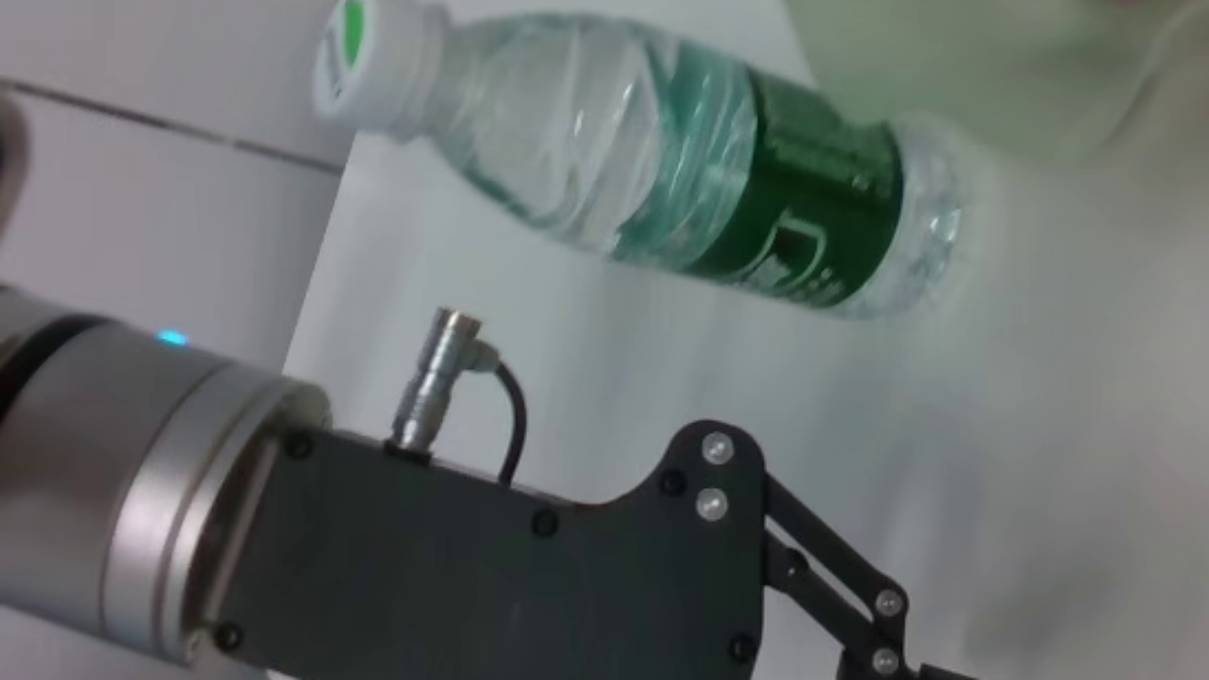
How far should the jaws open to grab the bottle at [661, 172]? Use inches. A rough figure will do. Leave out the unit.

2

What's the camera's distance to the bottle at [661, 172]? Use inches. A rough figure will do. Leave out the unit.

13

